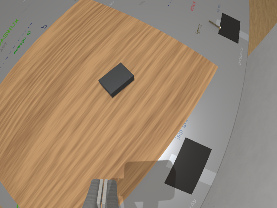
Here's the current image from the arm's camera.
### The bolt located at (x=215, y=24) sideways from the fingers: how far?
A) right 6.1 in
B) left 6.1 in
A) right 6.1 in

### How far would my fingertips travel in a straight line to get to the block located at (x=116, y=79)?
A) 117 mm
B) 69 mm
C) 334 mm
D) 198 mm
A) 117 mm

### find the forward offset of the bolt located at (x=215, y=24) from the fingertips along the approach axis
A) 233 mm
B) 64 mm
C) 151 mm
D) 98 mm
C) 151 mm

